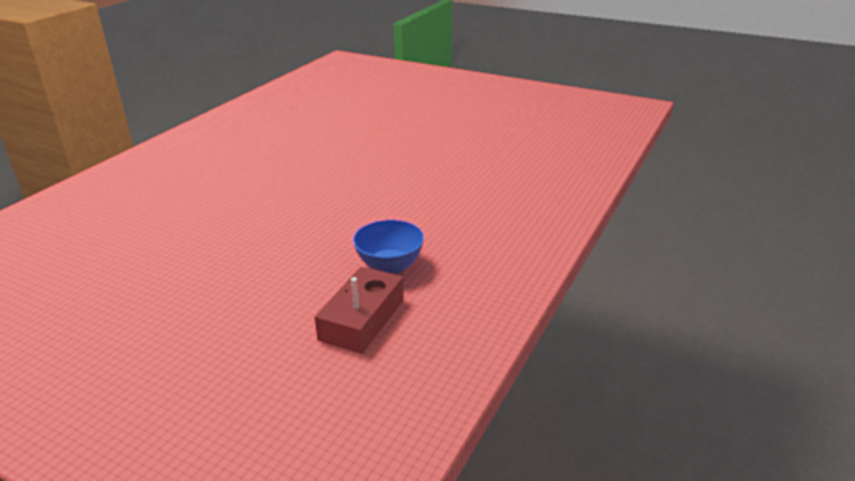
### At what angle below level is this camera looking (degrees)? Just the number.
32

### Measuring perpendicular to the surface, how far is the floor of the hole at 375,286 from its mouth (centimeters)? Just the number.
1.0

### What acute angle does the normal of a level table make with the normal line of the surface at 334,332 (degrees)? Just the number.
90

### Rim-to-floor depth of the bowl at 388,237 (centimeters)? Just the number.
3.4

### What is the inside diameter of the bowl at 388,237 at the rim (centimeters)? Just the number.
8.2

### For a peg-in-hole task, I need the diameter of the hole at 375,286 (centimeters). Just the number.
2.4

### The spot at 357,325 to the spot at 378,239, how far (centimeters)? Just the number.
18.4

